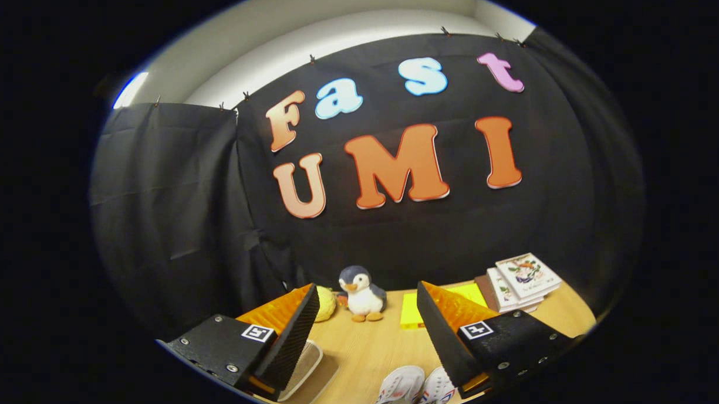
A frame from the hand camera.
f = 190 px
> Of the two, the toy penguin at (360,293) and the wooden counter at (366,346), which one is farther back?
toy penguin
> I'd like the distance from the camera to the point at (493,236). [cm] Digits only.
59
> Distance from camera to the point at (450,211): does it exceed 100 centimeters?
no
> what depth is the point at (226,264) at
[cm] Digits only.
81
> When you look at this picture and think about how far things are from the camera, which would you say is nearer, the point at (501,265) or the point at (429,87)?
point at (501,265)
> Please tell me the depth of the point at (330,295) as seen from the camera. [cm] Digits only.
58
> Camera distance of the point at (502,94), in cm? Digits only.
48
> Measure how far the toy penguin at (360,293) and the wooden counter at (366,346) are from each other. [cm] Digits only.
20
